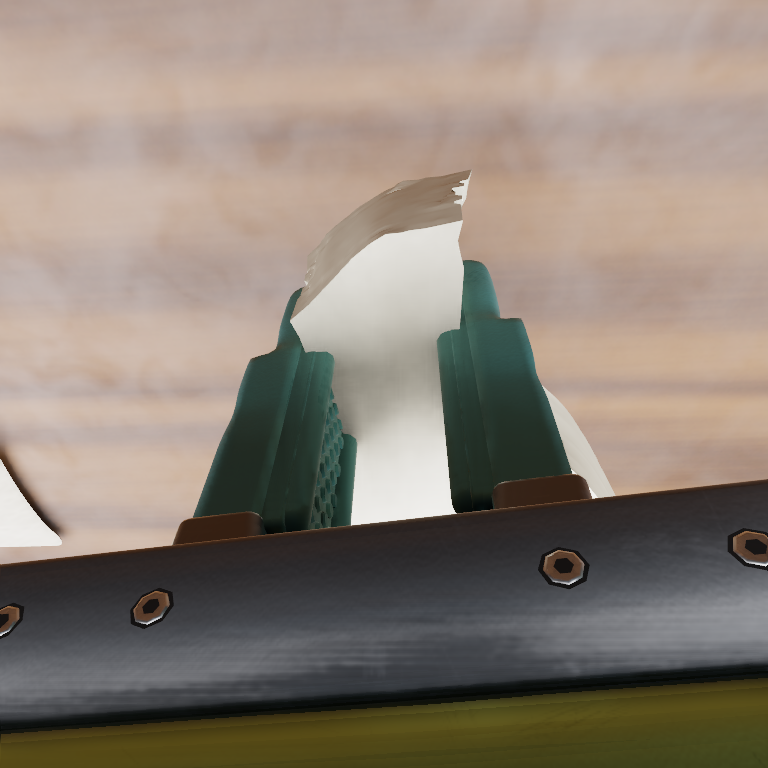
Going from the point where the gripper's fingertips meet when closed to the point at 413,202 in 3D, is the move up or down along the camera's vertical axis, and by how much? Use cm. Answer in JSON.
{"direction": "up", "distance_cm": 2.1}

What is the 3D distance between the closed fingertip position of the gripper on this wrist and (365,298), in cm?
3.4

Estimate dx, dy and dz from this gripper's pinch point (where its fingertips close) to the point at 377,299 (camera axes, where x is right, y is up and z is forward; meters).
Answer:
(-0.004, 0.001, -0.033)

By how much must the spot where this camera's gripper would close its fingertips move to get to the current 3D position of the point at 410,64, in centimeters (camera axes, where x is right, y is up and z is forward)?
(0.6, 9.7, 6.2)

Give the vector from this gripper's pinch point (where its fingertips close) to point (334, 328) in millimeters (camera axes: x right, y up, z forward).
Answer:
(-13, -4, -32)

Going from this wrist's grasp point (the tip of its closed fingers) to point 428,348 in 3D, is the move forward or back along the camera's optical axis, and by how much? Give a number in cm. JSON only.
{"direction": "back", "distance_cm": 3.1}

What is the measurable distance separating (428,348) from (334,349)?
0.019 metres

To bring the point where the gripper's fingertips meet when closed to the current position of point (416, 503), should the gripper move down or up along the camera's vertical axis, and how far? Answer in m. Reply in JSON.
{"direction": "down", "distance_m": 0.045}

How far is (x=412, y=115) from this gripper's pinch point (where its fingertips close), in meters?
0.110

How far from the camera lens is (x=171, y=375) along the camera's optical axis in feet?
0.977

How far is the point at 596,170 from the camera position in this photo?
0.769ft

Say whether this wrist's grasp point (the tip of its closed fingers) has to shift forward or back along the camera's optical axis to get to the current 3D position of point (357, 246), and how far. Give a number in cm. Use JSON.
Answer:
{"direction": "back", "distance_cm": 3.5}

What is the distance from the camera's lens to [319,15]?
206mm

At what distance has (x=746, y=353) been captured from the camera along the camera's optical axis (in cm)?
28.2

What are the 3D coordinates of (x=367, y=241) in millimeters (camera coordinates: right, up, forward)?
(-3, 27, 115)

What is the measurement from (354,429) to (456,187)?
5.5cm

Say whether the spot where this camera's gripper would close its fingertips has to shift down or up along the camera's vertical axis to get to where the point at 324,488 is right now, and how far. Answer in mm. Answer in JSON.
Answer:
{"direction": "down", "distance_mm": 34}

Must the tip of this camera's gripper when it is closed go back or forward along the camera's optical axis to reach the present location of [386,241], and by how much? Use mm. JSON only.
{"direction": "back", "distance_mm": 41}

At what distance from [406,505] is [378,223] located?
0.229 feet

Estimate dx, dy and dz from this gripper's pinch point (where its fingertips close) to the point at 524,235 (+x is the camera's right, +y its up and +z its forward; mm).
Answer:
(55, 46, 98)
